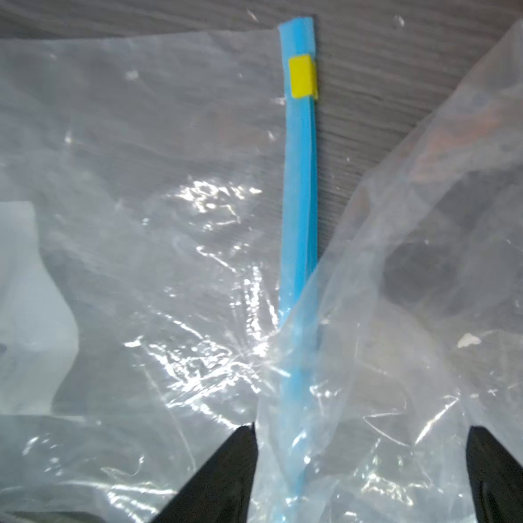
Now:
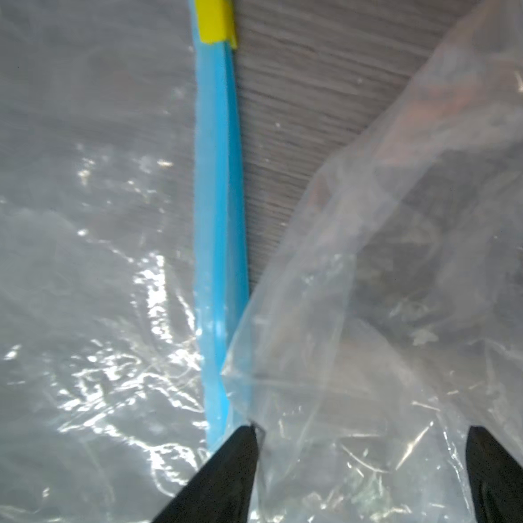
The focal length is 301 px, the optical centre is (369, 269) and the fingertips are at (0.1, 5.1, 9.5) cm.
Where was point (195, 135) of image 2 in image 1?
[284, 170]
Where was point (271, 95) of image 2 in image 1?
[343, 136]
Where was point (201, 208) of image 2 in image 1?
[286, 228]
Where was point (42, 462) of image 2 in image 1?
[143, 433]
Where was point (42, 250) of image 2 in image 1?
[162, 260]
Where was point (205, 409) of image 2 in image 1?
[280, 395]
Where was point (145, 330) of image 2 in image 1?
[237, 327]
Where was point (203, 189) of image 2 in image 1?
[288, 212]
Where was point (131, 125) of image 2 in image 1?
[232, 162]
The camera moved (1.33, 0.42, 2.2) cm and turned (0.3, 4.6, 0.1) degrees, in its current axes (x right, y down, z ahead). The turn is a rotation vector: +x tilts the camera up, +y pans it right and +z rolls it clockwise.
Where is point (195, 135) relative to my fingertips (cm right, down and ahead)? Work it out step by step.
In image 1: (284, 170)
Lens distortion: small
Without the rotation = (284, 170) rotated by (-0.3, -4.6, -0.1) degrees = (257, 169)
Parallax in x = 257 - 195 = 62 px
Pixels from centre = 257 - 369 = -112 px
Depth = (focal length * move right - pixels from centre * move ahead) / parallax = (301 * 1.33 - (-112) * 2.2) / 62 = (400.33 - (-246.4)) / 62 = 646.73 / 62 = 10.4 cm
Right of the camera ≈ -6.0 cm
Down from the camera ≈ -4.3 cm
From the fingertips = (right, down, depth) - fingertips = (-6.0, -4.3, 10.4) - (0.1, 5.1, 9.5) = (-6.1, -9.4, 0.9) cm
If I closed now, would that point be between the fingertips? no
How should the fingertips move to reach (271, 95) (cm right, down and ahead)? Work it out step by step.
In image 1: (343, 136)
Lens distortion: small
Without the rotation = (343, 136) rotated by (-0.3, -4.6, -0.1) degrees = (318, 137)
Parallax in x = 318 - 271 = 47 px
Pixels from centre = 318 - 369 = -51 px
Depth = (focal length * move right - pixels from centre * move ahead) / parallax = (301 * 1.33 - (-51) * 2.2) / 47 = (400.33 - (-112.2)) / 47 = 512.53 / 47 = 10.9 cm
Right of the camera ≈ -3.6 cm
Down from the camera ≈ -5.9 cm
From the fingertips = (right, down, depth) - fingertips = (-3.6, -5.9, 10.9) - (0.1, 5.1, 9.5) = (-3.7, -11.0, 1.4) cm
If I closed now, would that point be between the fingertips? no
